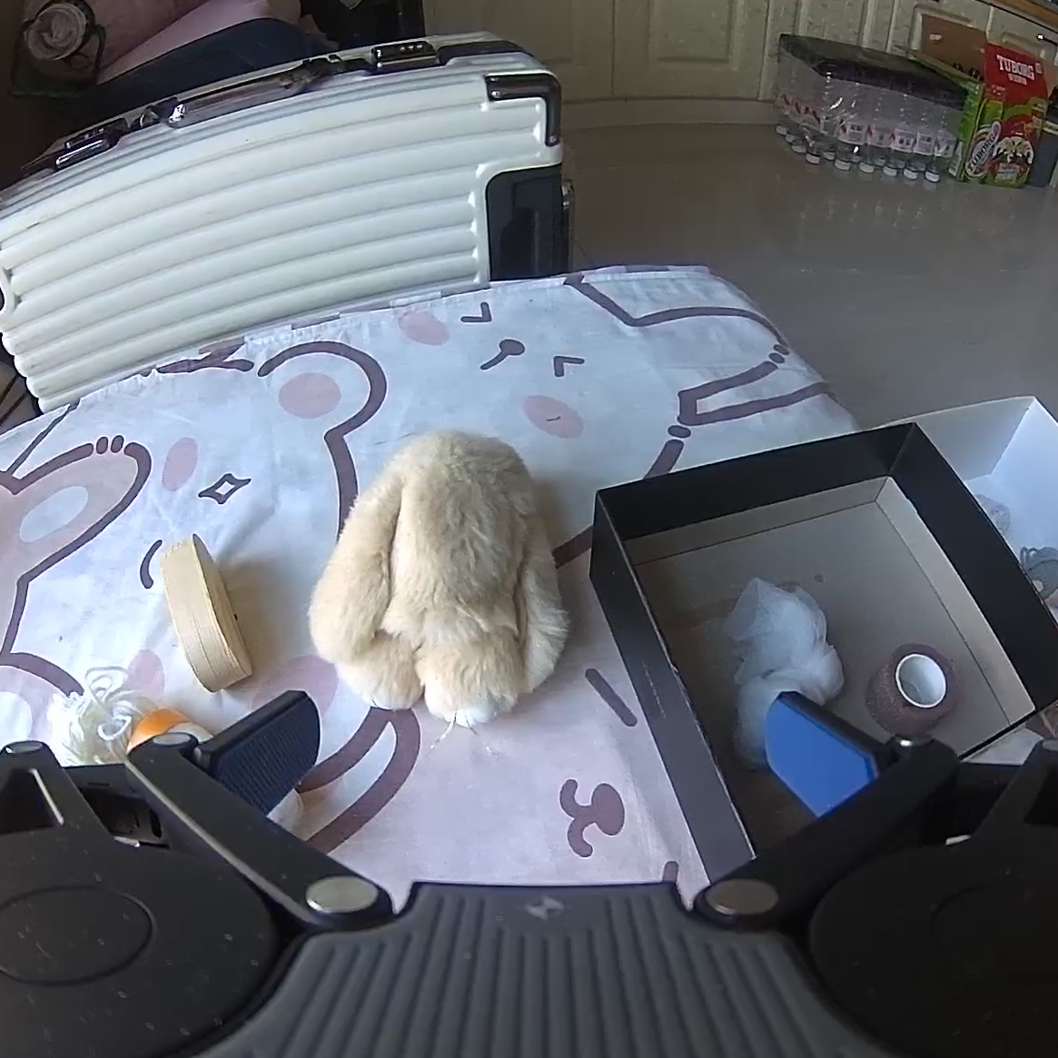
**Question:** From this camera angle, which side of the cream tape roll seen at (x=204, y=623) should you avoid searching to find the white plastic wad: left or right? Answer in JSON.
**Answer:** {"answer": "left"}

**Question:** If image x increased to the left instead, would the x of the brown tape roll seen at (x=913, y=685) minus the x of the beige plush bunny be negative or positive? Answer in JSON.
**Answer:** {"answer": "negative"}

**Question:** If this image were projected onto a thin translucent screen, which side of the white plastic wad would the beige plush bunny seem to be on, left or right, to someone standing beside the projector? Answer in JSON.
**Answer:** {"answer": "left"}

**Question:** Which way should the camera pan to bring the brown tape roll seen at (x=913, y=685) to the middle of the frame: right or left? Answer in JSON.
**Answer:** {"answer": "right"}

